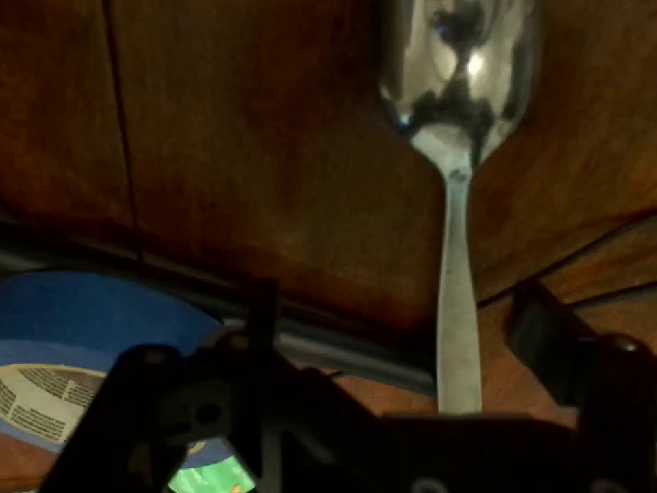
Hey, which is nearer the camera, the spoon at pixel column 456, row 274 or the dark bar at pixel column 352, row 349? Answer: spoon
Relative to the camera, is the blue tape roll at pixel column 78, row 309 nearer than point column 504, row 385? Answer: yes
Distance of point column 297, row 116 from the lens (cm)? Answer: 14.7
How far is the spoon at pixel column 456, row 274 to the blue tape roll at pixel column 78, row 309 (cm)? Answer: 12.0
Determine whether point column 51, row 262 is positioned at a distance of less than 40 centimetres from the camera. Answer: yes
